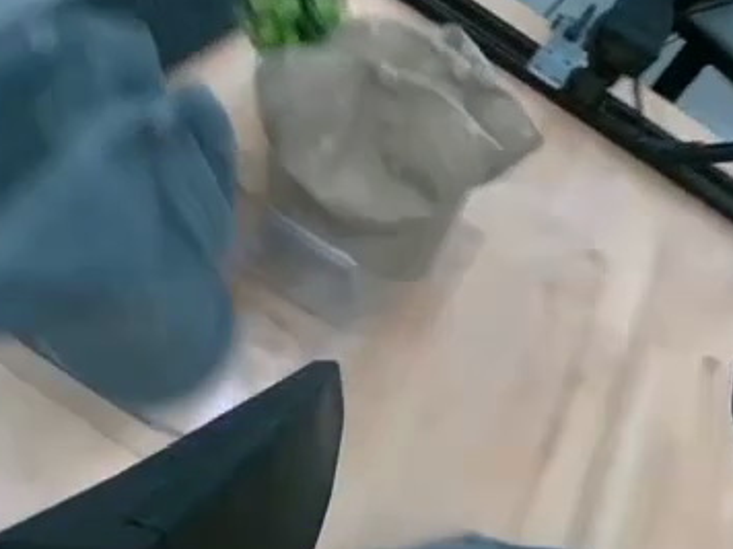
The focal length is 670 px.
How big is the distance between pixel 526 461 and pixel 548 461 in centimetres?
2.3

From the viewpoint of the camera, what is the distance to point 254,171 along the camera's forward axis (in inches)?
24.23

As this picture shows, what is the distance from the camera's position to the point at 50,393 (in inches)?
19.58

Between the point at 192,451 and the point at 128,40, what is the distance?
0.404m

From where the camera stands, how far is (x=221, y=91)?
2.283 feet

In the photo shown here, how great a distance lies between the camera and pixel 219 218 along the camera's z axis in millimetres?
432

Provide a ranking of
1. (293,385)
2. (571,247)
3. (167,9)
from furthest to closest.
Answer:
(167,9)
(571,247)
(293,385)

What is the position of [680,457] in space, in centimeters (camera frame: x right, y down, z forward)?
(30.5, 17.9, 61.2)

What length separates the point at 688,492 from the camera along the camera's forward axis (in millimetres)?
593

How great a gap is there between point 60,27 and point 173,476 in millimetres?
405

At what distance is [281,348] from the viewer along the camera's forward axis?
1.847ft

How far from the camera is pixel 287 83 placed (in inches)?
18.83

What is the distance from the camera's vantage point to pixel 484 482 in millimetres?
547

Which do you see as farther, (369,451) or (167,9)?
(167,9)

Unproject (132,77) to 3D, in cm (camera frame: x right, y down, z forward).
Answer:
(-14.0, -12.0, 42.8)

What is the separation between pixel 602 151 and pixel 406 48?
1.408ft

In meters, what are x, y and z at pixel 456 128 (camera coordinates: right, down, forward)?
(0.067, -0.107, 0.484)

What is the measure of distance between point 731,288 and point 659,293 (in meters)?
0.126

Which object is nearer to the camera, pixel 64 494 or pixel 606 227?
pixel 64 494

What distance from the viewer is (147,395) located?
482 millimetres

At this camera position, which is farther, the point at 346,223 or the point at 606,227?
the point at 606,227

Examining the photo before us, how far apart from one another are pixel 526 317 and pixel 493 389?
9.4cm

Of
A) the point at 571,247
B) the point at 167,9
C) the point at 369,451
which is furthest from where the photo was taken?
the point at 167,9
